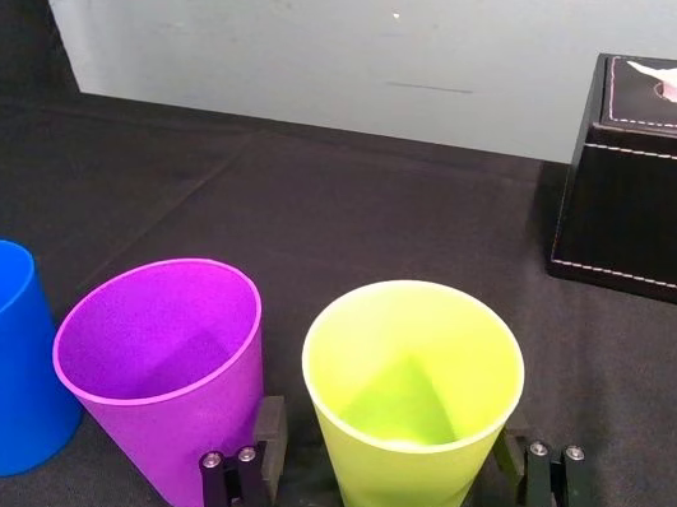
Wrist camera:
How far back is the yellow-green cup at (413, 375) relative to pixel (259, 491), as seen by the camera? 4.5 centimeters
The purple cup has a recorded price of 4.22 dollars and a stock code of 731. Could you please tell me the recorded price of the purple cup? The recorded price of the purple cup is 4.22 dollars.
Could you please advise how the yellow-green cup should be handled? Please grip it gently by its sides and keep it upright, so that its wall isn't squeezed out of shape.
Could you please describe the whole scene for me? Three cups, coloured blue, purple and yellow-green, stand in a row on a surface covered with dark fabric. A black box with pale stitching and a white tissue showing at its top sits at the upper right, and a plain light grey surface is behind. Two dark gripper fingers are visible along the bottom edge.
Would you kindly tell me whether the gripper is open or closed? It is open.
